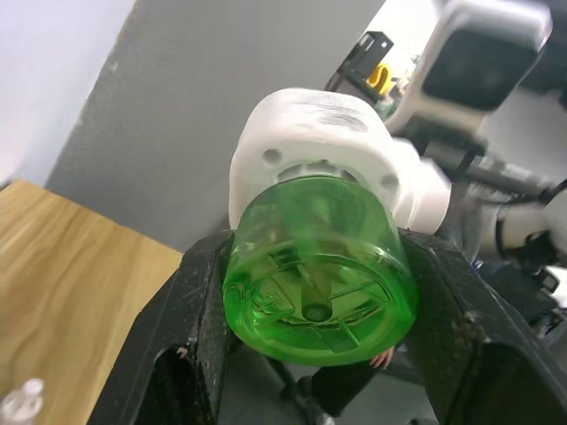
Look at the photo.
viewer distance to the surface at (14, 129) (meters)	0.418
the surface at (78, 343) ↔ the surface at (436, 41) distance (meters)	0.397
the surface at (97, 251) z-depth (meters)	0.472
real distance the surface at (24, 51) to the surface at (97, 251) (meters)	0.249
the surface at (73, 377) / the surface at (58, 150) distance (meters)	0.498
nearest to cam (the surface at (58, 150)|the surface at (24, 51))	surface at (24, 51)
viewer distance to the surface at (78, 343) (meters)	0.350
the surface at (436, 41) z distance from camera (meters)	0.160
